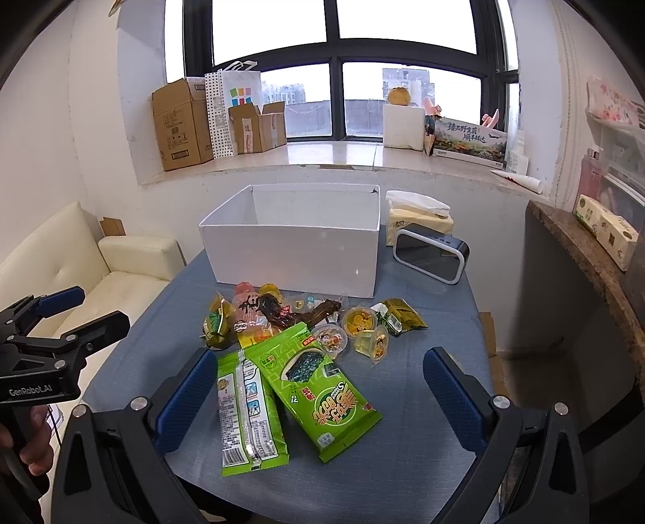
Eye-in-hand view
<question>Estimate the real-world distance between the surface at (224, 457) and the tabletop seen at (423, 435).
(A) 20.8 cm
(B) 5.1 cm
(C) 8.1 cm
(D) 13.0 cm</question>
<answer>A</answer>
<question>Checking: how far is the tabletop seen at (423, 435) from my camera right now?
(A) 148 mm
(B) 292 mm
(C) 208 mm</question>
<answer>C</answer>
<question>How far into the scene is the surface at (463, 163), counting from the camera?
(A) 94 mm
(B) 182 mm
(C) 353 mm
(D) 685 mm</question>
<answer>D</answer>
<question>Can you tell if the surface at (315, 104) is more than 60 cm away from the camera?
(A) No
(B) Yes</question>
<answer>B</answer>
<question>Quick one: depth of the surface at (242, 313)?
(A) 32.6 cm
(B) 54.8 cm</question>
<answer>A</answer>
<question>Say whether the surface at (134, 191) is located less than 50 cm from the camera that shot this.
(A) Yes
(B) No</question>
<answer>B</answer>
